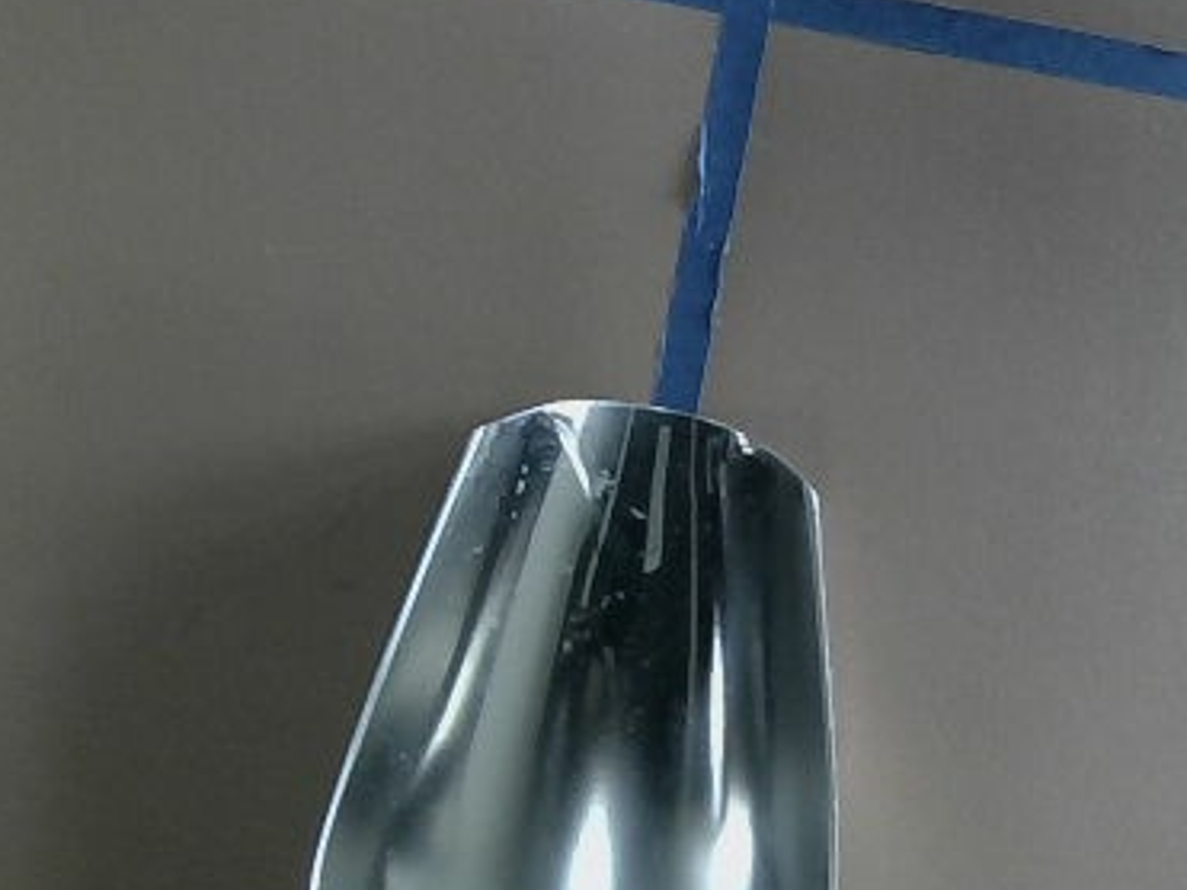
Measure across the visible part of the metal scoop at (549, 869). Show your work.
Actual span ≈ 9.9 cm
Edge pixels: (315, 869), (833, 869)
Span in pixels = 833 - 315 = 518 px
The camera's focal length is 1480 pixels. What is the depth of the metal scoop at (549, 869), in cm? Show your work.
Distance = focal length × actual span / span in pixels = 1480 × 9.9 / 518 = 28.3 cm
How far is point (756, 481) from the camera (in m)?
0.31
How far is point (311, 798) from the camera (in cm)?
31.7
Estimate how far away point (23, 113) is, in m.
0.31
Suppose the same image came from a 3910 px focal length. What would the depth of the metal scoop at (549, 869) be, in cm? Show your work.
Distance = focal length × actual span / span in pixels = 3910 × 9.9 / 518 = 74.7 cm
